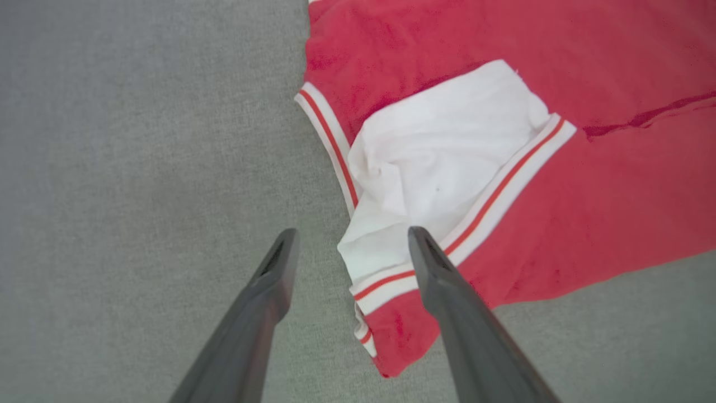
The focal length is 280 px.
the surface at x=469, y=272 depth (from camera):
0.17 m
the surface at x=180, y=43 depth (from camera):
0.19 m
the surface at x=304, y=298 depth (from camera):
0.18 m
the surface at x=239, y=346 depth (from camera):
0.06 m
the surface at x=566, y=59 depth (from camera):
0.19 m
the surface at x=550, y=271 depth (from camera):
0.18 m
